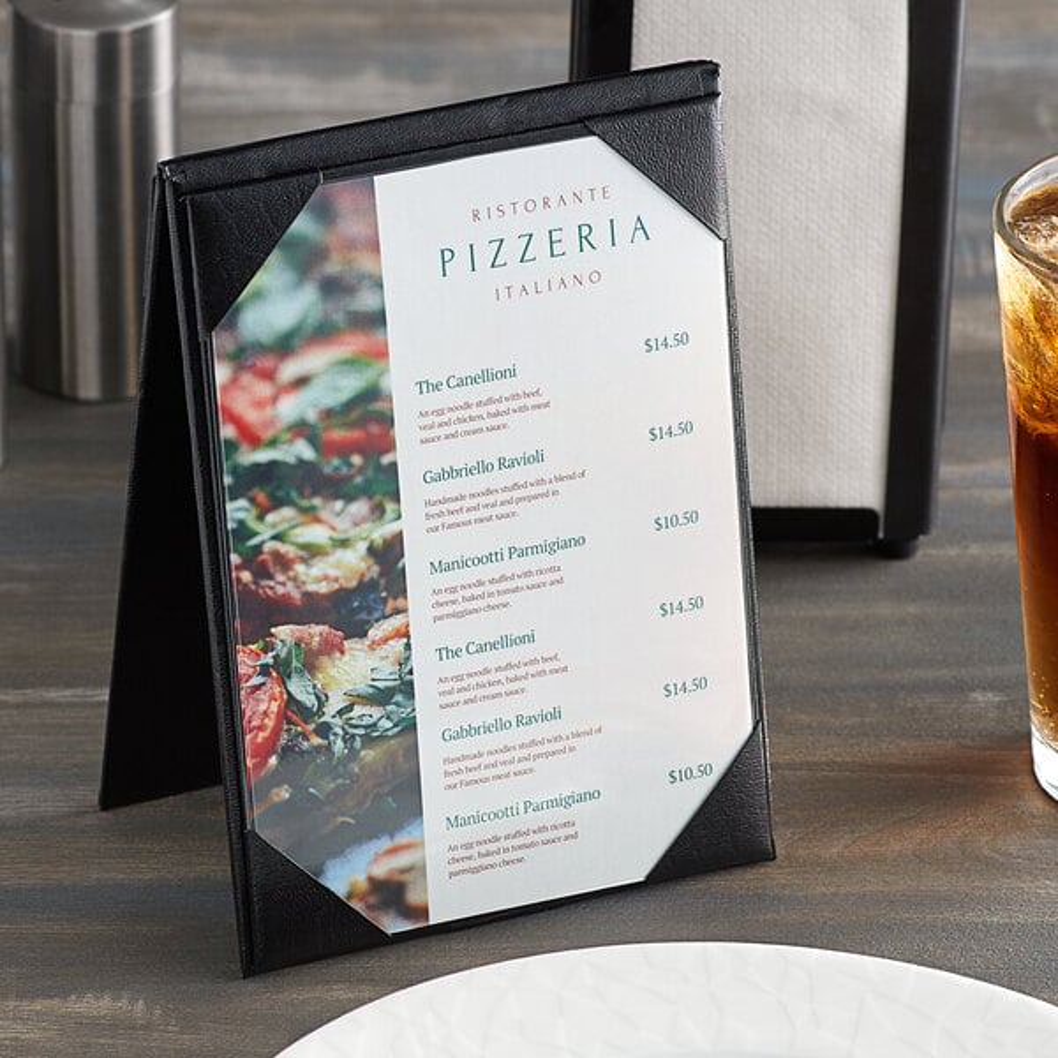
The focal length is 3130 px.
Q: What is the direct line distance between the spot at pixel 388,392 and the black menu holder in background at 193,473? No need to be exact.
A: Somewhere around 0.05 m.
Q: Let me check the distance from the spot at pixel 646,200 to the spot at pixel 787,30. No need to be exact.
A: Just about 0.13 m.
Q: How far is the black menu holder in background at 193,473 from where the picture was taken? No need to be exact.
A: 0.72 m or so.
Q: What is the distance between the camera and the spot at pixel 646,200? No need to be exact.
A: That's 0.72 m.
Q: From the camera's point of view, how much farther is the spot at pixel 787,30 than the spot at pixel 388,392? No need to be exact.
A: About 0.12 m.
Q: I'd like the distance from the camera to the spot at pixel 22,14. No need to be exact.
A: The depth is 0.90 m.
